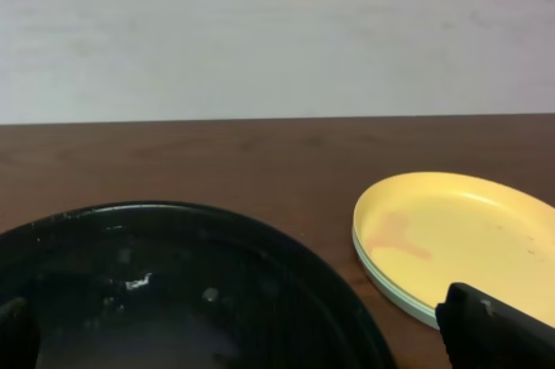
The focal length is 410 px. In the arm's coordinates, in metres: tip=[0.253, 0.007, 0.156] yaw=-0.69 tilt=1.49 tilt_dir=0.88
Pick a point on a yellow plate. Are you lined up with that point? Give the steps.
Yellow plate: pixel (449, 228)
Spot straight below the gripper: below the picture
Gap right in the picture ~ 0.191 m
Gap up in the picture ~ 0.232 m
Picture right, in the arm's axes = (cos(yaw), sin(yaw)) = (cos(-0.69), sin(-0.69)) = (0.771, -0.637)
Picture up, in the arm's axes = (-sin(yaw), cos(yaw)) = (0.637, 0.771)
Move = gap right * picture right + gap up * picture up = 0.191 * (0.771, -0.637) + 0.232 * (0.637, 0.771) = (0.295, 0.057) m
Target = tip + move = (0.253, 0.007) + (0.295, 0.057) = (0.548, 0.064) m
Length of the move = sqrt(0.295**2 + 0.057**2) = 0.300 m
Lined up (within 0.02 m)? 0.300 >= 0.02, so no
